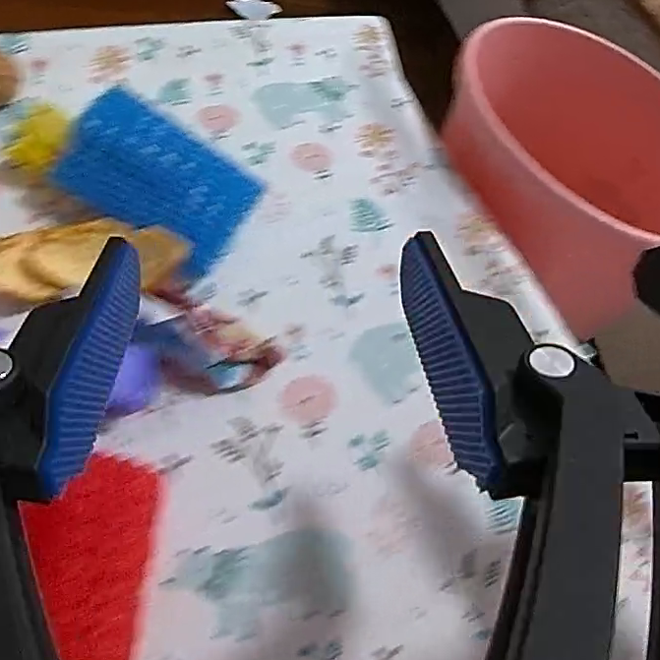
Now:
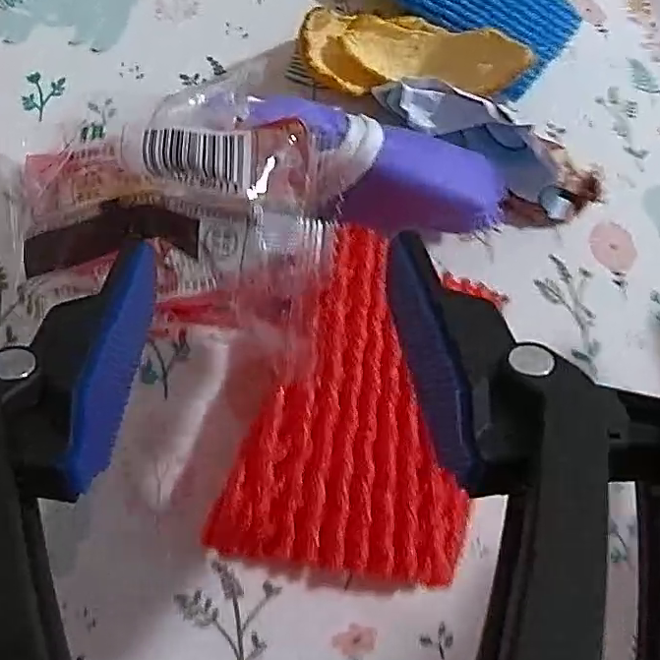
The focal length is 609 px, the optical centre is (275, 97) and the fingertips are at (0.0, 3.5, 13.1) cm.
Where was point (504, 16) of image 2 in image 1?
[178, 205]
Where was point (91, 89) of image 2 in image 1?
out of view
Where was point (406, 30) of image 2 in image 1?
[86, 236]
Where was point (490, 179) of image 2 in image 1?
[153, 365]
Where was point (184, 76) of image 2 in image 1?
out of view
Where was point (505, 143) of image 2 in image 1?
[162, 333]
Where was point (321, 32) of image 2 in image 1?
[8, 254]
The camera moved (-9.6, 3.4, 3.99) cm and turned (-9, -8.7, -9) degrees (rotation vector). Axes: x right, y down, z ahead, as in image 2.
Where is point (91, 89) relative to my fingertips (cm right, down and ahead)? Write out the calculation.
Match in image 1: out of view, so can't triangulate
Estimated depth ≈ 20.0 cm
Right of the camera ≈ -6.2 cm
Down from the camera ≈ -0.3 cm
Offset = (right, down, depth) − fingertips = (-6.2, -0.3, 20.0) − (0.0, 3.5, 13.1) = (-6.2, -3.8, 6.9) cm
Would the fingertips close on that exact spot? no
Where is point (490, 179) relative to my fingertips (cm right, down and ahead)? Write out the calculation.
Match in image 1: (153, 365)
Lens distortion: too large to triangulate
Estimated depth ≈ 17.2 cm
Right of the camera ≈ 6.4 cm
Down from the camera ≈ 2.4 cm
Offset = (right, down, depth) − fingertips = (6.4, 2.4, 17.2) − (0.0, 3.5, 13.1) = (6.4, -1.1, 4.1) cm
Would the fingertips close on that exact spot? no
